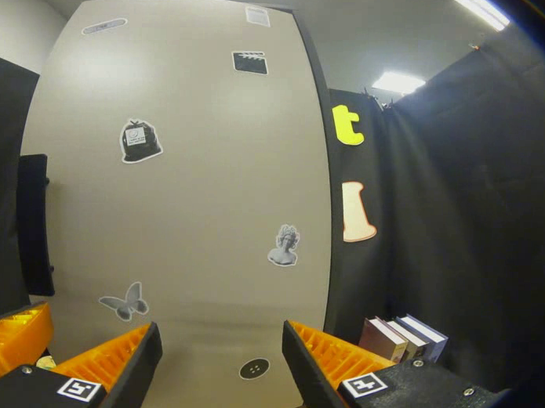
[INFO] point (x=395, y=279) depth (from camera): 94.3 centimetres
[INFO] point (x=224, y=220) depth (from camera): 24.6 centimetres
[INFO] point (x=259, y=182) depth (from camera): 26.4 centimetres
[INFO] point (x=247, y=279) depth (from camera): 25.1 centimetres
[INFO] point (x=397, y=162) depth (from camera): 111.2 centimetres
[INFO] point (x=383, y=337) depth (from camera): 40.9 centimetres
